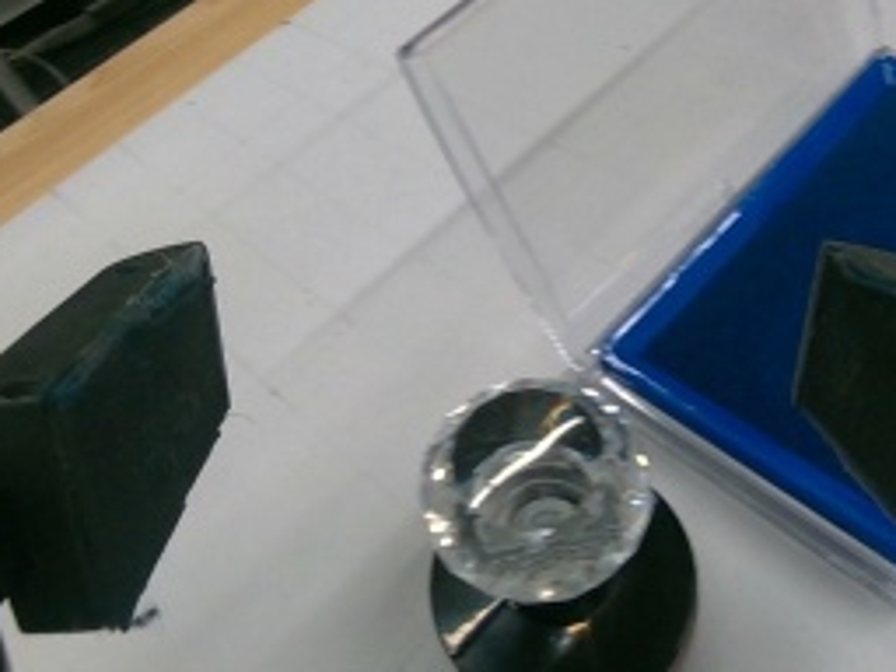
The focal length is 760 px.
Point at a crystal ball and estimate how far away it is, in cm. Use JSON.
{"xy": [537, 495], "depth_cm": 11.2}
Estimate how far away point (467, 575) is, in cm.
10.9
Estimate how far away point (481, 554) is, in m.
0.110
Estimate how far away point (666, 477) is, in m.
0.179
